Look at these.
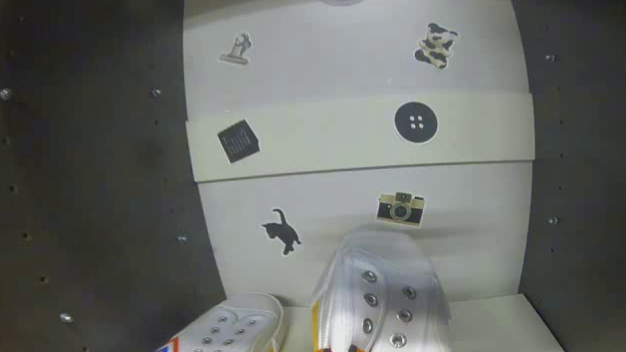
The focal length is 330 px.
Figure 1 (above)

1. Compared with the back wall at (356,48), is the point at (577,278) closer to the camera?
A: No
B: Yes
B
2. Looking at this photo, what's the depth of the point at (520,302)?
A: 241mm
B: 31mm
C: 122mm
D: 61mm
A
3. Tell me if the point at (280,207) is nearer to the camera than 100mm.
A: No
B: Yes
A
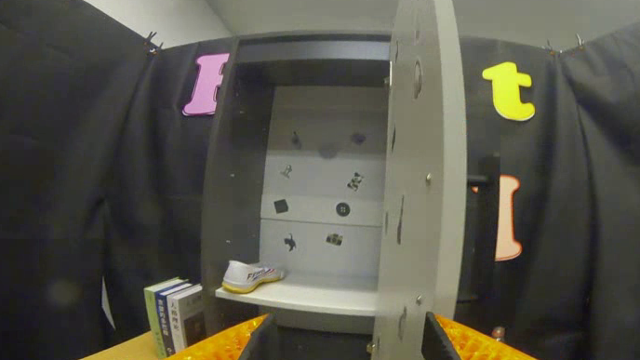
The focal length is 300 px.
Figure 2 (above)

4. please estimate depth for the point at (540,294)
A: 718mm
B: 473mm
A
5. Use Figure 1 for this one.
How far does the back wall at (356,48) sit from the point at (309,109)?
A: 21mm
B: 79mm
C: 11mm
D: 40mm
B
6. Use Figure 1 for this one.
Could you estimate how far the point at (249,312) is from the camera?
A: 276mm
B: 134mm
A
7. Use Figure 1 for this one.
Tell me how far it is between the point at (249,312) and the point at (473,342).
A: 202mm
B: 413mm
A
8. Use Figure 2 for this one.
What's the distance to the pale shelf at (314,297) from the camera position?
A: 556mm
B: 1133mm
A
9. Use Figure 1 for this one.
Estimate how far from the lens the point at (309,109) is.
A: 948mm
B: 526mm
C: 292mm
C
